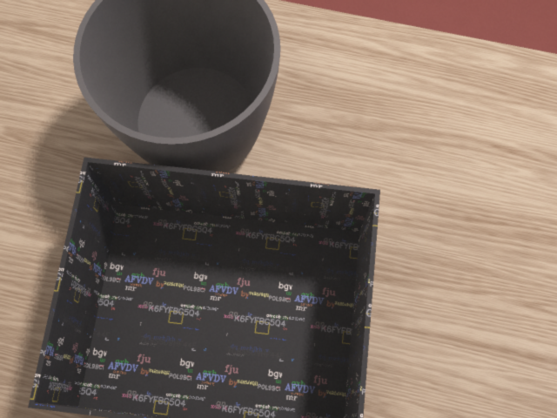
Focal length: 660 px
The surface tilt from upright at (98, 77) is 7°.
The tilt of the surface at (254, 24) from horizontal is 83°.
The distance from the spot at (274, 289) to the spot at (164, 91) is 17 centimeters.
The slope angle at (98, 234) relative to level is 90°.
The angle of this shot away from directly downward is 18°.
